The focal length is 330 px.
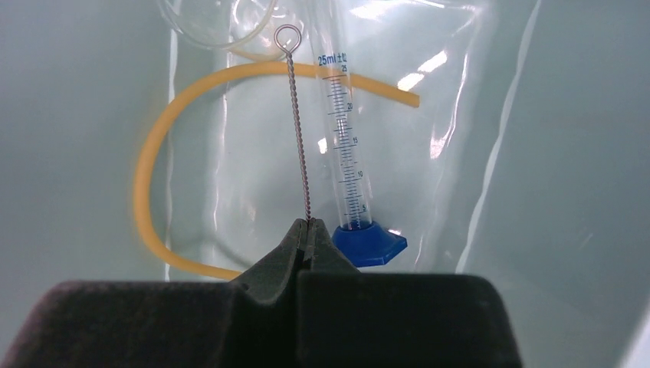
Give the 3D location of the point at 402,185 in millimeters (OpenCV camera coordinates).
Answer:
(51, -2, 221)

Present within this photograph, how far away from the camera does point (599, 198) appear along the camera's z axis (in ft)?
0.682

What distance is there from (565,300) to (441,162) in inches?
5.25

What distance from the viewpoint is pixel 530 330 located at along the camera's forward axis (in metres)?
0.239

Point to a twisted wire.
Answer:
(298,130)

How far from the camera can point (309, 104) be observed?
0.710 ft

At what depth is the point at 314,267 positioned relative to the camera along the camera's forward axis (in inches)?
3.45

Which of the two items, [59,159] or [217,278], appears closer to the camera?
[59,159]

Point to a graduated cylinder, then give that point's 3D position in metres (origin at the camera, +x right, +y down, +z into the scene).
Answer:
(346, 152), at (0.012, -0.021, 0.200)

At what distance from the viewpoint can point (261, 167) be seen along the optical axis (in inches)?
9.16

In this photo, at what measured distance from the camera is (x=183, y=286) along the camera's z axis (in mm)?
34

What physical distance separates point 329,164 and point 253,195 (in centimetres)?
6.1

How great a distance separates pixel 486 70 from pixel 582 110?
6.2 centimetres

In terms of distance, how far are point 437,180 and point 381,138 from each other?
4.6 centimetres

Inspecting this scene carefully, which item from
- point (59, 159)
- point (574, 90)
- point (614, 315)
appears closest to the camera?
point (59, 159)

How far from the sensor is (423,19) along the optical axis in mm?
195

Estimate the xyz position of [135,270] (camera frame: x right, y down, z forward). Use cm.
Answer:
(-10.7, 4.7, 18.6)

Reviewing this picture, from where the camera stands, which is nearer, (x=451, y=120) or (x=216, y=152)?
(x=451, y=120)

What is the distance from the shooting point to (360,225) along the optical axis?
0.203 metres
